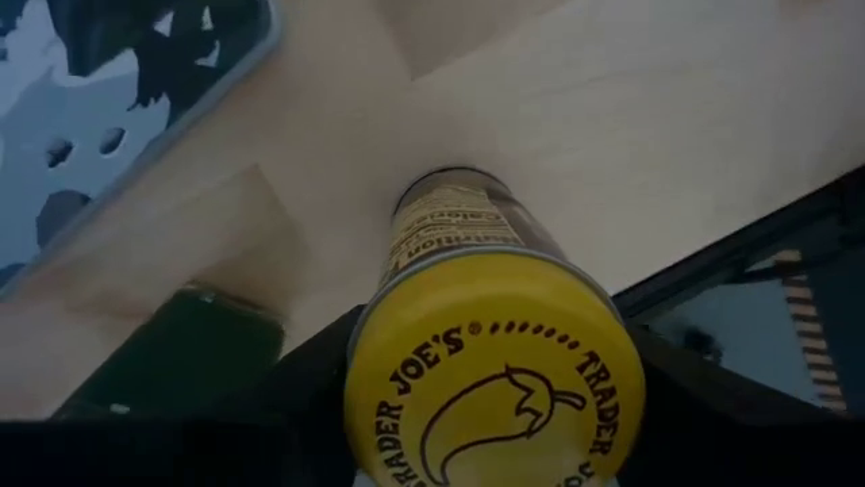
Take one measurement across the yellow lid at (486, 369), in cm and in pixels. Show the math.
Physical size ≈ 4.9 cm
Edge pixels: (350, 369), (641, 369)
Size in the image = 641 - 350 = 291 px
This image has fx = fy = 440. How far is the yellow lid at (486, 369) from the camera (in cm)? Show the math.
Distance from the camera = focal length × physical size / size in the image = 440 × 4.9 / 291 = 7.4 cm
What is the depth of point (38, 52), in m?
0.135
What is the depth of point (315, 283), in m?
0.186
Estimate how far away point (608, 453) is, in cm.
7.6
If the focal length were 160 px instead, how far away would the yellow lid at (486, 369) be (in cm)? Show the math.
Distance from the camera = focal length × physical size / size in the image = 160 × 4.9 / 291 = 2.7 cm
